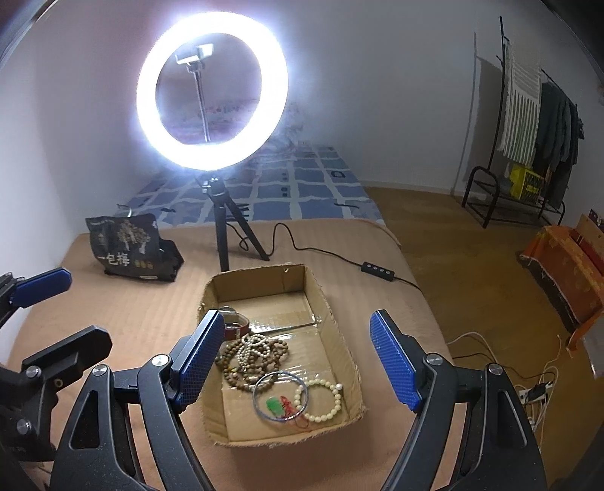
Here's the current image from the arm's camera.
dist the surface at column 342, row 59 to the surface at column 335, row 116 ... 17 in.
camera depth of the surface at column 342, row 59 ... 44 in.
which nearer the surface at column 488, row 231 or the surface at column 310, row 298 ... The surface at column 310, row 298.
distance from camera to the surface at column 416, row 276 ... 37 in.
further back: the surface at column 188, row 286 or the surface at column 263, row 170 ... The surface at column 263, row 170.
the surface at column 335, row 116 depth estimate ... 54 in.
